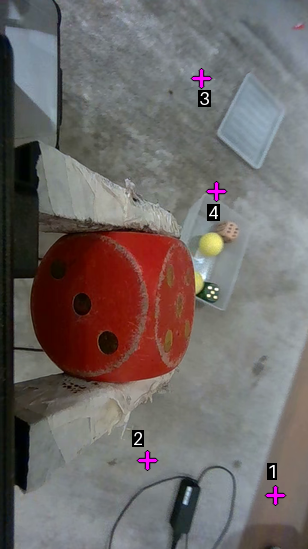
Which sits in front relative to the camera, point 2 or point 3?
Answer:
Point 2 is closest.
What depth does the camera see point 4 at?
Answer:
About 32.5 inches.
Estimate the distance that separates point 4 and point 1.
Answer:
approx 37.8 inches
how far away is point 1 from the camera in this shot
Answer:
33.8 inches, roughly.
